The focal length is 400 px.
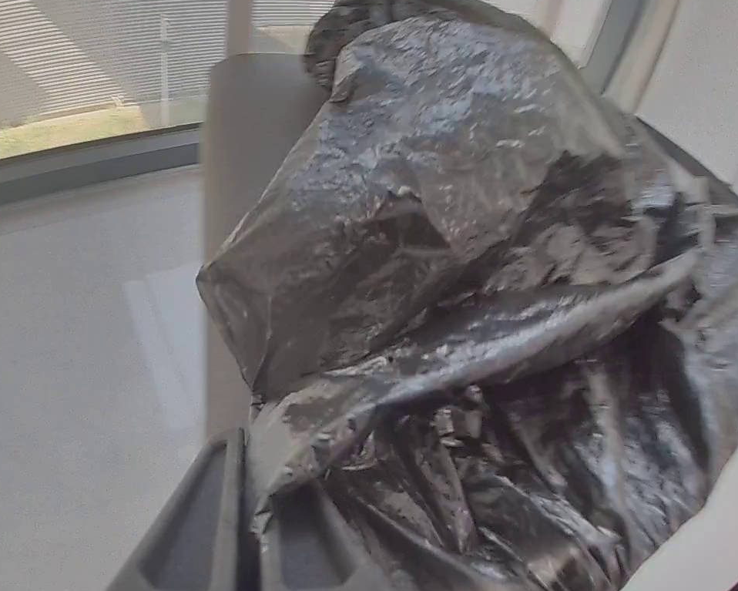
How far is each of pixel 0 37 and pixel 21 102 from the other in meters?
0.147

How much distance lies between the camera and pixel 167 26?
0.632m

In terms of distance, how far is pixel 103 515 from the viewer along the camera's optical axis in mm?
391

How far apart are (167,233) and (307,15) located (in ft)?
2.062

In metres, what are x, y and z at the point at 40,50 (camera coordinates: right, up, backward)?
(-0.605, 0.467, -0.489)

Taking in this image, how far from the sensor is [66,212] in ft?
2.091

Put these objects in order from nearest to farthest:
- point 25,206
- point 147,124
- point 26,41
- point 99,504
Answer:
point 99,504, point 26,41, point 25,206, point 147,124

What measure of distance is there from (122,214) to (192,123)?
31.3 centimetres

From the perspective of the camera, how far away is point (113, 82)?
0.639 meters

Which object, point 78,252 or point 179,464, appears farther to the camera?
point 78,252

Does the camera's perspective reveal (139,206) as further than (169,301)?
Yes

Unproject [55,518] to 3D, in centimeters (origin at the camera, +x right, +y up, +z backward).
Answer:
(-35.0, -29.8, -36.1)

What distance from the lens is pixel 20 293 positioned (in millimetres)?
502

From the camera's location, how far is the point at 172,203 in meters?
0.747

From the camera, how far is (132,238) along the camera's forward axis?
0.658 meters

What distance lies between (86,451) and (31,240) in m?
0.439

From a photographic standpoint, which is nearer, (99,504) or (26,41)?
(99,504)

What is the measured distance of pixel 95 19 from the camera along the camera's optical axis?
52.5cm

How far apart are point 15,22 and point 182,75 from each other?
0.384 meters

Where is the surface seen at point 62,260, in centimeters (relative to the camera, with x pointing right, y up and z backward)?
(-54.1, 4.8, -57.2)

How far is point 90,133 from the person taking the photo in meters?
0.680

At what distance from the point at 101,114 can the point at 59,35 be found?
0.668 feet

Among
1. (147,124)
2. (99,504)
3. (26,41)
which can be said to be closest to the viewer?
(99,504)
